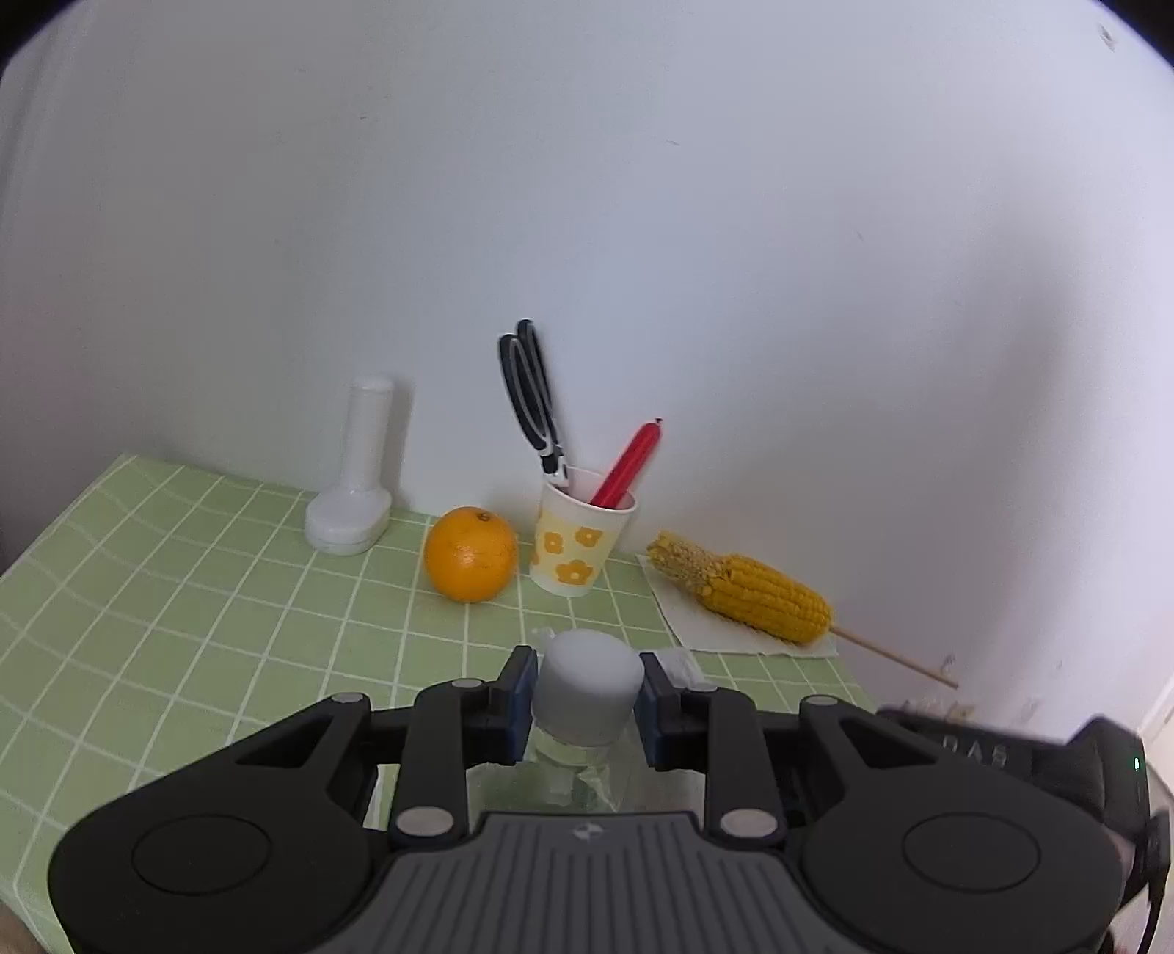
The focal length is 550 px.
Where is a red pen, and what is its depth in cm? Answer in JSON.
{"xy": [637, 452], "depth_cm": 42.2}
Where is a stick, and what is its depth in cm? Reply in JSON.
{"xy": [866, 643], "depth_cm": 61.0}
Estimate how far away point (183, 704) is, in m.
0.217
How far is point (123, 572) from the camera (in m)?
0.268
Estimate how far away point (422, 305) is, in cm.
38.4
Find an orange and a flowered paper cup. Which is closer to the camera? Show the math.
Orange: pixel (470, 548), depth: about 35.0 cm
Flowered paper cup: pixel (577, 534), depth: about 39.3 cm
Compare the depths: 35.0 < 39.3
Answer: orange
